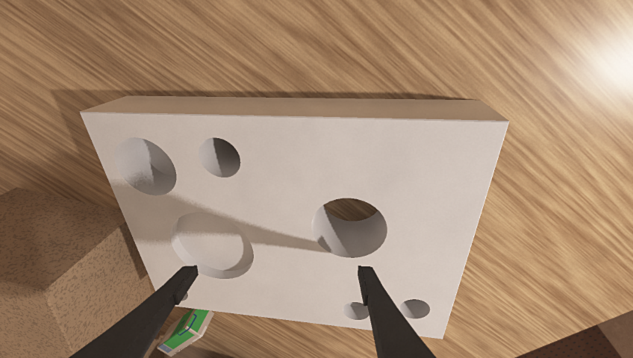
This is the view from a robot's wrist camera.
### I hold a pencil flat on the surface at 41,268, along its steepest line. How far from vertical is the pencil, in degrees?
0

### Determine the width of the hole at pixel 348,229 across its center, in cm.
4.0

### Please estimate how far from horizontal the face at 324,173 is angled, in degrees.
0

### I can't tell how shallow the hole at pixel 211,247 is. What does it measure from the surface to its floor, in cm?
0.7

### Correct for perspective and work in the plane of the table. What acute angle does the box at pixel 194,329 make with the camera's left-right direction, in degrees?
46

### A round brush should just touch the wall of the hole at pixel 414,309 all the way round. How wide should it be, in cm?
1.8

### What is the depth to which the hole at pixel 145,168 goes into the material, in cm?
2.2

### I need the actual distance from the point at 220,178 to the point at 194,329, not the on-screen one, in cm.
16.5

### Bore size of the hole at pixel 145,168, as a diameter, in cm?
3.4

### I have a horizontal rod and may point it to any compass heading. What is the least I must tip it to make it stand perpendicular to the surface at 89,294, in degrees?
0

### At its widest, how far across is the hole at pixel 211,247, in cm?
5.3

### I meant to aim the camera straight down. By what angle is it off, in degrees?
30

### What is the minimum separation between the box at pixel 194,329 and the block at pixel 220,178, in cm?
4.0

